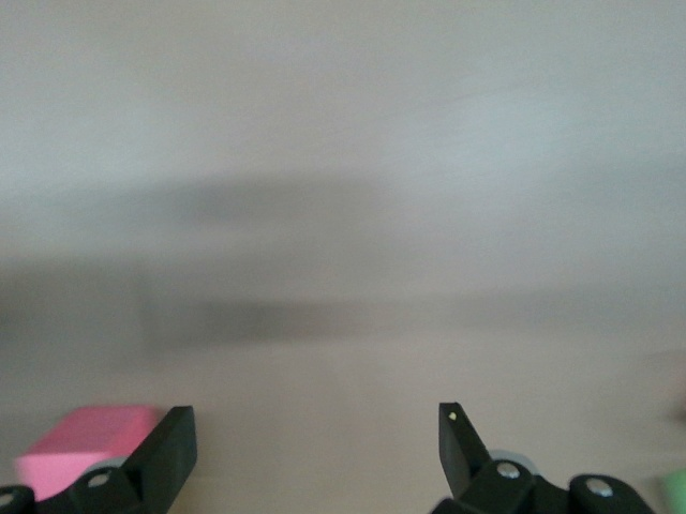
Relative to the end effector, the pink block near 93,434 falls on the left.
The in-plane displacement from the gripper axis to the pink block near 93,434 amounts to 6.9 inches to the left and 3.4 inches down.
